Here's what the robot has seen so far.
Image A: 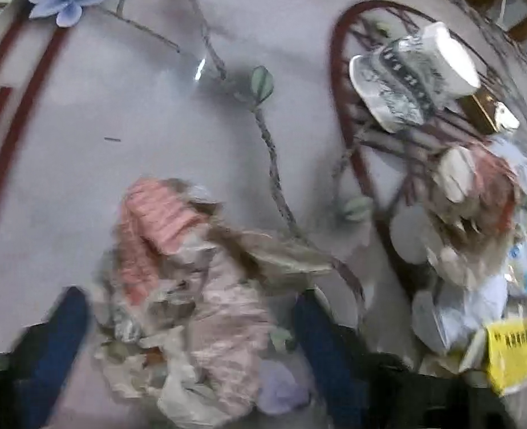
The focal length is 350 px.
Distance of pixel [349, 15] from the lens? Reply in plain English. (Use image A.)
It's about 11.2 in away.
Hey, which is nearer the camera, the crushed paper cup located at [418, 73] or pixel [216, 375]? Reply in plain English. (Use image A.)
Pixel [216, 375] is closer.
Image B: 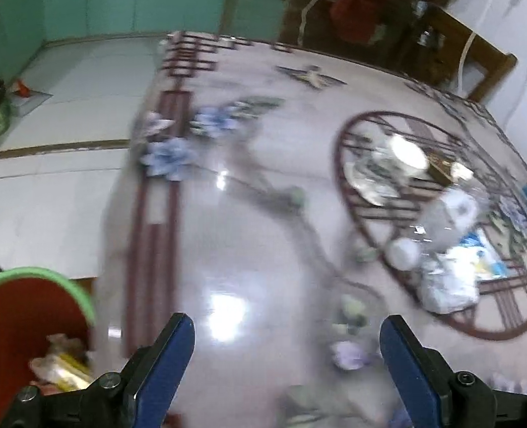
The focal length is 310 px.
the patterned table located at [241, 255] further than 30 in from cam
nope
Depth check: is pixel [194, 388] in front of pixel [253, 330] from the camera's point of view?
yep
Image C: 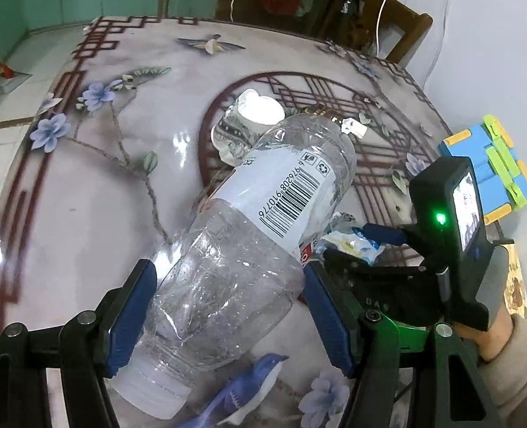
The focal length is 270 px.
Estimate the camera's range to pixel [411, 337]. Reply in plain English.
Pixel [411, 337] sits about 2.9 in away.
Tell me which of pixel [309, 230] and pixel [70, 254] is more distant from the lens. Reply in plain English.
The farther one is pixel [70, 254].
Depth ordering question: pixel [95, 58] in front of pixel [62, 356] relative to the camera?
nope
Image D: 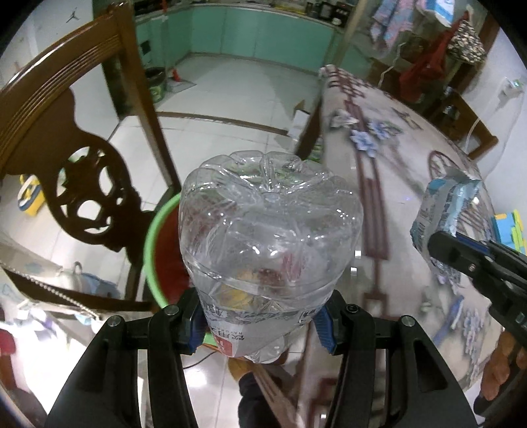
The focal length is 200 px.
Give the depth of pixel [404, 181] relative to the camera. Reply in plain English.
About 11.2 in.
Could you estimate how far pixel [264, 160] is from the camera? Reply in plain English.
3.4 in, roughly.
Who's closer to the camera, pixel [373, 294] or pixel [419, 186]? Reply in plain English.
Pixel [373, 294] is in front.
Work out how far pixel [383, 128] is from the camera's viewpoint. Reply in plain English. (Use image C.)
Roughly 17.2 in from the viewpoint.
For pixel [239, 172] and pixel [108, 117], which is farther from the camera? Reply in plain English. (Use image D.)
Pixel [108, 117] sits farther back.
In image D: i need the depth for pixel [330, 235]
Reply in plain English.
2.6 in, roughly.
